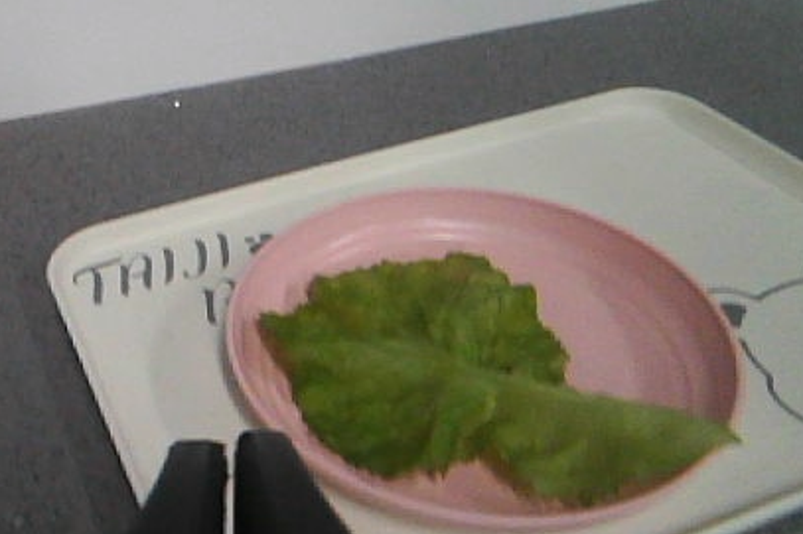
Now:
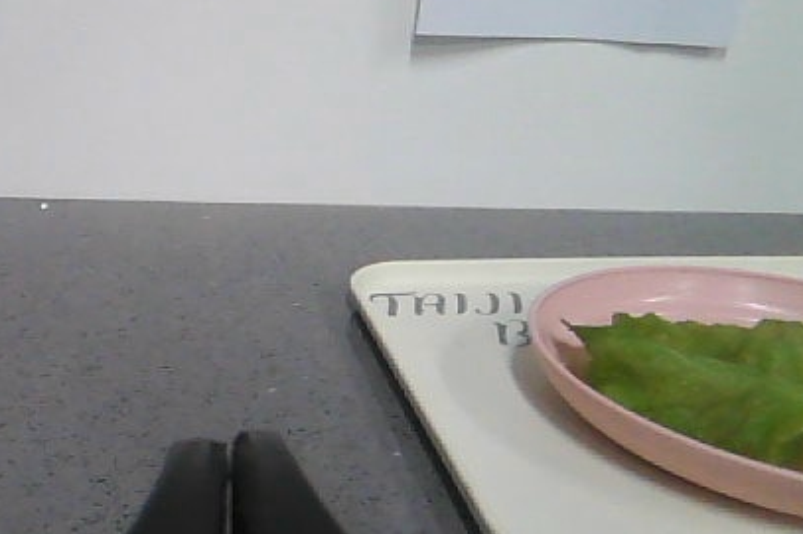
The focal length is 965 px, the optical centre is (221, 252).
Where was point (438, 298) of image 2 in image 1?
[145, 262]
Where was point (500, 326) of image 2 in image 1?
[208, 293]
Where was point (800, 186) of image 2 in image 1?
[488, 11]
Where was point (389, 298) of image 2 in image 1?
[94, 274]
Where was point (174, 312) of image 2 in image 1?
out of view
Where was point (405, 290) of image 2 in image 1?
[110, 257]
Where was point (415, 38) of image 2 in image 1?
out of view
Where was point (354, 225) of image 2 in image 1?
[52, 150]
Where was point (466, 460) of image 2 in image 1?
hidden
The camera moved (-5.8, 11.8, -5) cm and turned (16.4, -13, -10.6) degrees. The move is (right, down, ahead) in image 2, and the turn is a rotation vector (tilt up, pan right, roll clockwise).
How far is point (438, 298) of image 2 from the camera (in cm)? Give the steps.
Same point in image 1: (145, 262)
Lens distortion: small
Corrected for the turn = (145, 262) rotated by (-16.4, 13, 10.6) degrees = (340, 554)
Shift in y = 554 - 298 = 256 px
Pixels from centre = 554 - 252 = 302 px
Depth = (focal length * move down - pixels from centre * move ahead) / shift = (965 * 11.8 - 302 * (-5)) / 256 = (11387 - (-1510)) / 256 = 12897 / 256 = 50.4 cm
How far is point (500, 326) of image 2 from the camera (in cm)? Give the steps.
Same point in image 1: (208, 293)
Lens distortion: small
Corrected for the turn = (208, 293) rotated by (-16.4, 13, 10.6) degrees = (401, 603)
Shift in y = 603 - 326 = 277 px
Pixels from centre = 603 - 252 = 351 px
Depth = (focal length * move down - pixels from centre * move ahead) / shift = (965 * 11.8 - 351 * (-5)) / 277 = (11387 - (-1755)) / 277 = 13142 / 277 = 47.4 cm
